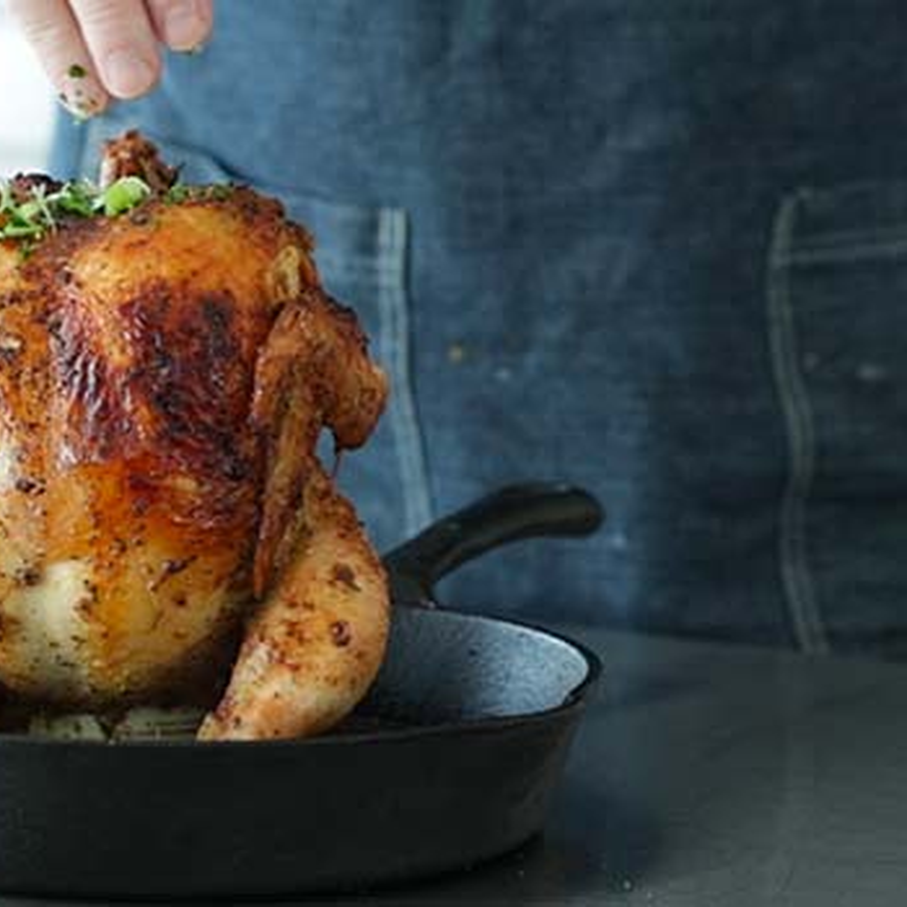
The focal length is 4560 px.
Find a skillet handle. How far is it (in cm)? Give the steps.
Location: (488, 532)
Edge pixels: (390, 574), (586, 493)
Size in the image = √((586 − 390)² + (574 − 493)²) = 212 px
True size ≈ 7.4 cm
Depth = focal length × true size / size in the image = 4560 × 7.4 / 212 = 159.2 cm
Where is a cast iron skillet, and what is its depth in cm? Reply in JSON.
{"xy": [180, 796], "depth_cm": 124.9}
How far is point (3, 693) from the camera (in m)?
1.37
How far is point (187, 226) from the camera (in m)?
1.33
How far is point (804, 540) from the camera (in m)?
1.84
